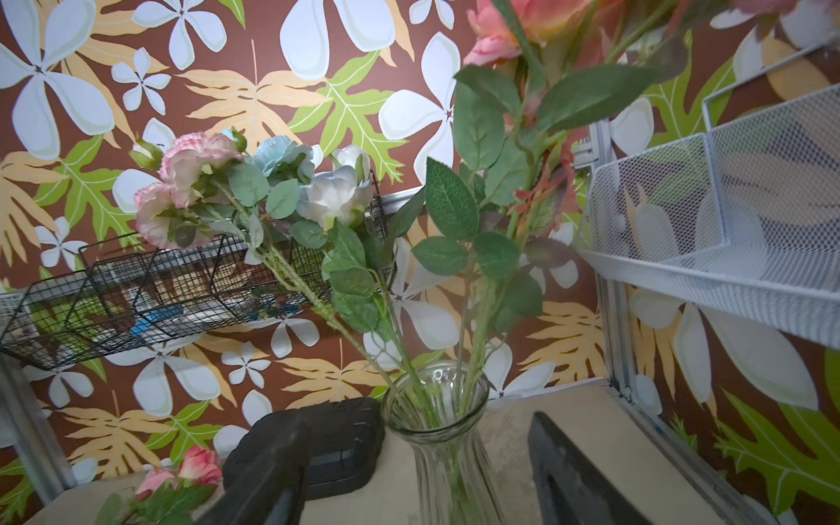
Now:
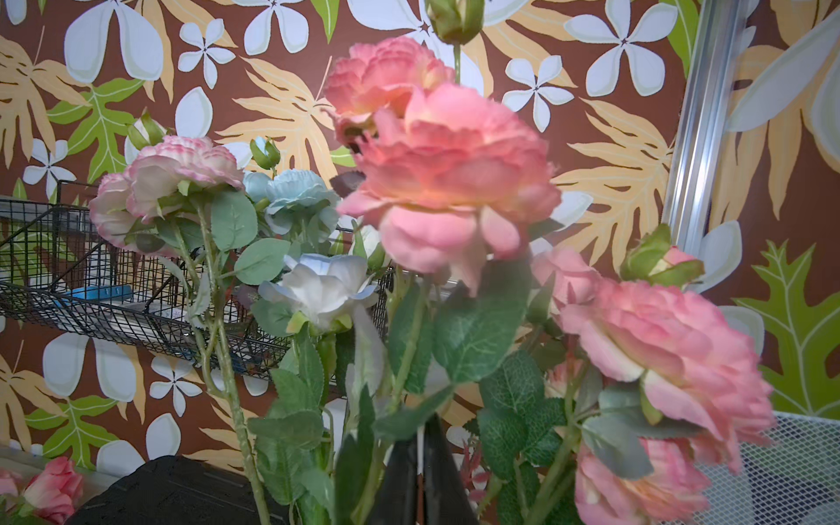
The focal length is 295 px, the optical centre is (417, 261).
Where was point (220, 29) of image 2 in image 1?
[146, 57]
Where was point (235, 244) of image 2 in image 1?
[258, 198]
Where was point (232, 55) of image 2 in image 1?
[168, 77]
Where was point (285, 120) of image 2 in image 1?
[238, 114]
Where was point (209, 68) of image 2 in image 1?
[153, 98]
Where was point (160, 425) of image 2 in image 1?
[251, 401]
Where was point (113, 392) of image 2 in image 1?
[203, 395]
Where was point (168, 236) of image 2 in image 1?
[205, 214]
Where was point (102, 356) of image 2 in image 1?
[181, 372]
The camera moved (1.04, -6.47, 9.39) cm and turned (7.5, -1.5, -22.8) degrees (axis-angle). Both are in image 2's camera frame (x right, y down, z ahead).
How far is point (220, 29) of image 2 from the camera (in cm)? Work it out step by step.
In image 1: (146, 57)
Lens distortion: small, but non-square pixels can throw off triangulation
Estimated depth ≈ 45.3 cm
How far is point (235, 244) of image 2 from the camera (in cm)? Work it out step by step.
In image 1: (258, 198)
Lens distortion: small
Without the rotation = (258, 198) rotated by (-7.5, 1.5, 22.8) degrees = (300, 185)
Parallax in x = 300 - 235 = 65 px
Pixels from centre = 300 - 417 = -117 px
Depth = (focal length * move right - pixels from centre * move ahead) / parallax = (295 * 1.04 - (-117) * 9.39) / 65 = (306.8 - (-1098.63)) / 65 = 1405.43 / 65 = 21.6 cm
